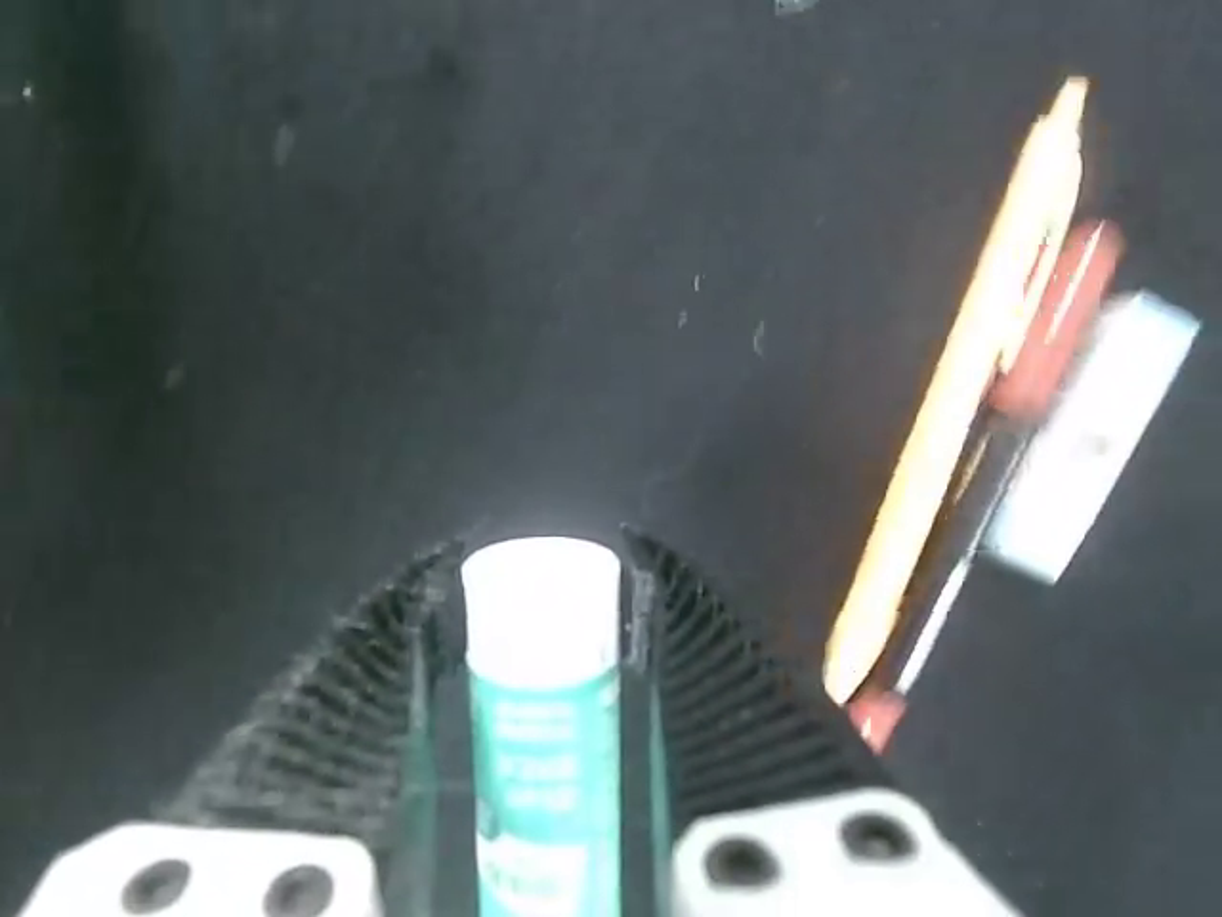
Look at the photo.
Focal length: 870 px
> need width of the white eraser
About 0.8 inches.
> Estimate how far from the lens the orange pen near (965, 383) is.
About 7.4 inches.
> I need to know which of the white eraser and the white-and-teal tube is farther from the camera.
The white eraser.
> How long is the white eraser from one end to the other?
About 2.6 inches.
